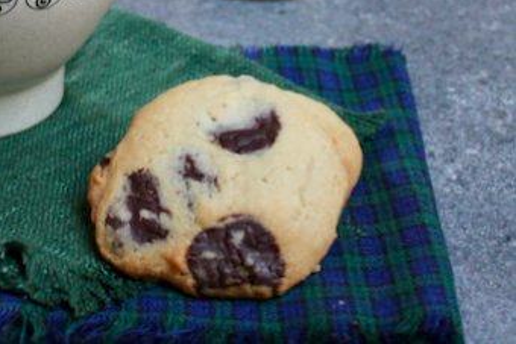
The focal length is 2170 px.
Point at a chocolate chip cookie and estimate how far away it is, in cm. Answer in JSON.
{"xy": [225, 188], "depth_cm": 57.5}
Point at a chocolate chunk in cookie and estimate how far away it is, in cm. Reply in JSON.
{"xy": [234, 256], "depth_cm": 57.0}
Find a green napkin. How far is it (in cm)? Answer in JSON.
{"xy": [22, 170], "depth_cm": 62.8}
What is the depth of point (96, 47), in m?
0.698
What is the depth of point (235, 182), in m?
0.577
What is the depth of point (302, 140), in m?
0.592
